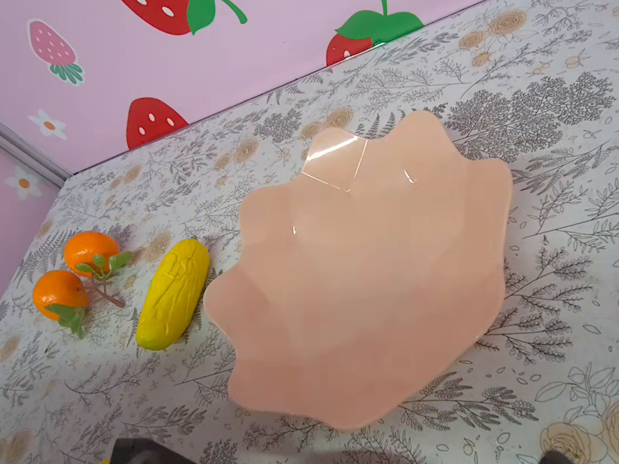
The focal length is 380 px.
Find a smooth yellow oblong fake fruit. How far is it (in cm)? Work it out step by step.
Location: (175, 288)
Opposite edges: (153, 349), (194, 239)
Size in the image = √((194 − 153)² + (349 − 239)²) = 117 px
Actual size ≈ 11.8 cm
Depth = focal length × actual size ÷ size in the image = 380 × 11.8 ÷ 117 = 38.3 cm
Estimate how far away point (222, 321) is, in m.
0.314
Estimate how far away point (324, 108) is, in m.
0.510
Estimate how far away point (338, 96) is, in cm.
50.9
